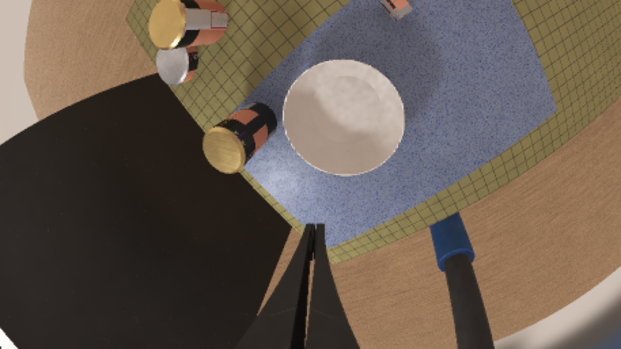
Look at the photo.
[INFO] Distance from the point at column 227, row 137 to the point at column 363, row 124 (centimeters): 19.4
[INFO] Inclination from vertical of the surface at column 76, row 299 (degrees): 0
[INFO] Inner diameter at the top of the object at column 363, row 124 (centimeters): 15.7
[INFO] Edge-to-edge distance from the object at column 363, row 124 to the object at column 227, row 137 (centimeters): 3.4
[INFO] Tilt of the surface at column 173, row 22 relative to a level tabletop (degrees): 1
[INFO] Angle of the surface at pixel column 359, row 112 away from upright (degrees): 90
